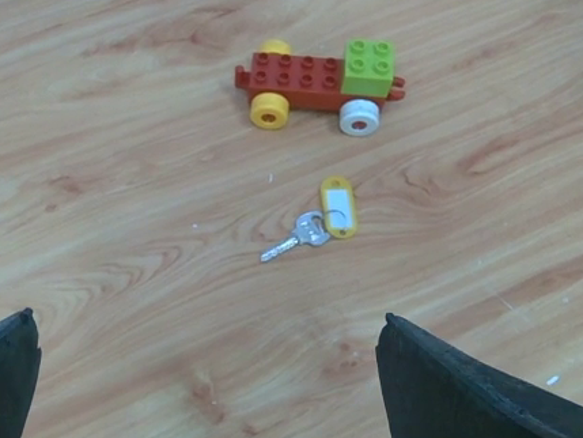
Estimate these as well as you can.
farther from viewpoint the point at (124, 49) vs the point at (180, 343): point at (124, 49)
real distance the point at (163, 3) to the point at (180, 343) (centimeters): 28.9
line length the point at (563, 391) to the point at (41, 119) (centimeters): 39.8
